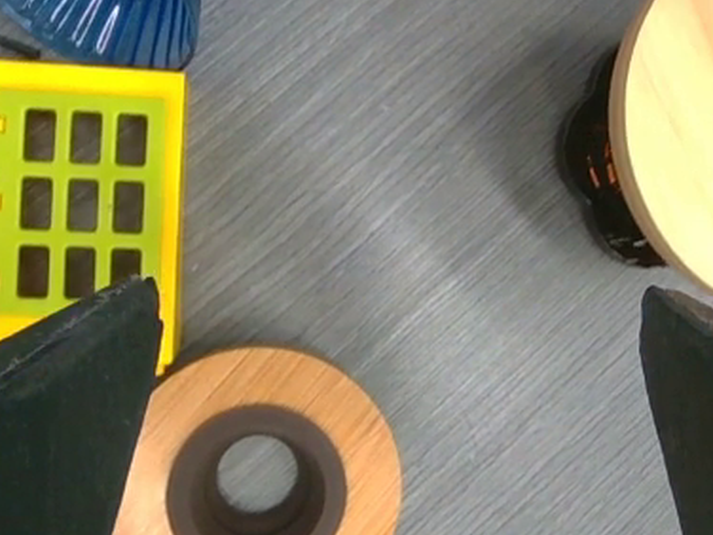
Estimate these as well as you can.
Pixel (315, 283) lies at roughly 31.2 cm from the camera.
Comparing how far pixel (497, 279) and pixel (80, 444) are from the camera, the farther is pixel (497, 279).
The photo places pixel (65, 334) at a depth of 11.8 cm.
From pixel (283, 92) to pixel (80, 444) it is 20.8 cm.
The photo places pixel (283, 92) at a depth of 30.7 cm.
